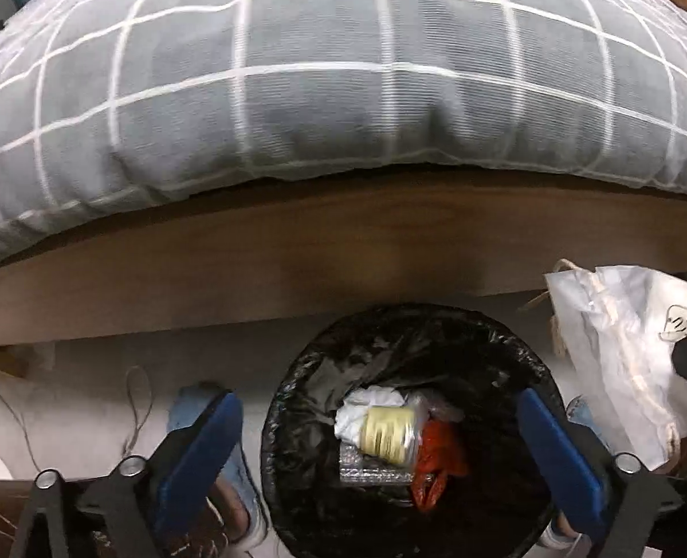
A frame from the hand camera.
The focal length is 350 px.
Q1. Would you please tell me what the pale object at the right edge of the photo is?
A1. A white drawstring bag

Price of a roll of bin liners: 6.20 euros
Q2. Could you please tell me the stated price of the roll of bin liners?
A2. 6.20 euros

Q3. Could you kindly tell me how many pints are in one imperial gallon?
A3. 8 pints

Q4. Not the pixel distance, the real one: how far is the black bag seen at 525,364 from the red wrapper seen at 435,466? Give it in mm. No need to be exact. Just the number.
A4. 221

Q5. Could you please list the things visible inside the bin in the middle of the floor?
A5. Yellow packaging, red crumpled item, white crumpled item, clear plastic

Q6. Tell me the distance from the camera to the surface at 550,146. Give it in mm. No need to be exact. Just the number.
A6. 116

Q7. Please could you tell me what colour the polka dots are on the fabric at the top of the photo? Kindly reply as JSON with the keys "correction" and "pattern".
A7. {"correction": "The fabric has no polka dots", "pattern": "white lines forming a check on grey"}

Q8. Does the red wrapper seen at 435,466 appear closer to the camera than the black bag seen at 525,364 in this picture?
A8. no

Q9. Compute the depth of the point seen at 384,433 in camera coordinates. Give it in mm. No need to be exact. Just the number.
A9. 429

